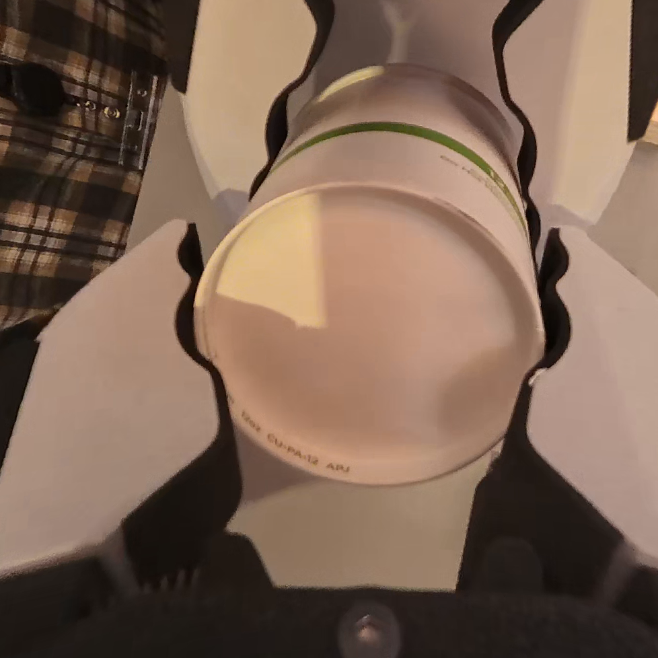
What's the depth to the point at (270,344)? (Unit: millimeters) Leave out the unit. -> 104
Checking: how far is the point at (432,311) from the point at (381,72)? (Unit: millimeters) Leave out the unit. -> 88
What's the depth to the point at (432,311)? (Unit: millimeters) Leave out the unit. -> 95
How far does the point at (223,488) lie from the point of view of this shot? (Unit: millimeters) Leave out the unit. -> 77
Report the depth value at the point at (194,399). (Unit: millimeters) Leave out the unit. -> 81
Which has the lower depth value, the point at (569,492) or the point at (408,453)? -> point at (569,492)
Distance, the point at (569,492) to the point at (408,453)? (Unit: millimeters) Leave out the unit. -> 45
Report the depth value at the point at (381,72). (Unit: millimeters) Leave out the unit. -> 147
